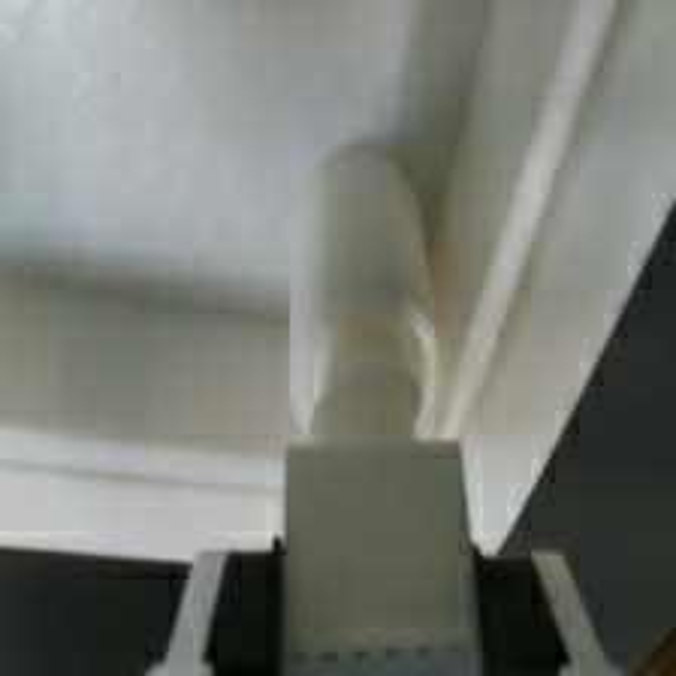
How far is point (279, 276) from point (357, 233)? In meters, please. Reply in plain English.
About 0.03 m apart.
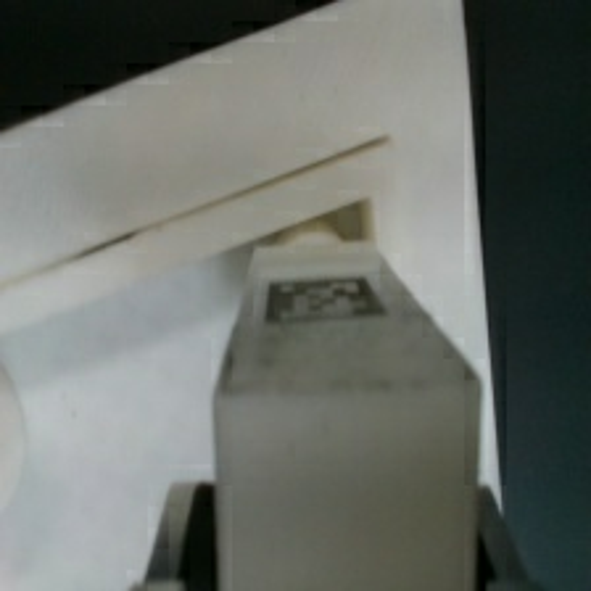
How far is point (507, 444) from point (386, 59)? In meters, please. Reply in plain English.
About 0.09 m apart.
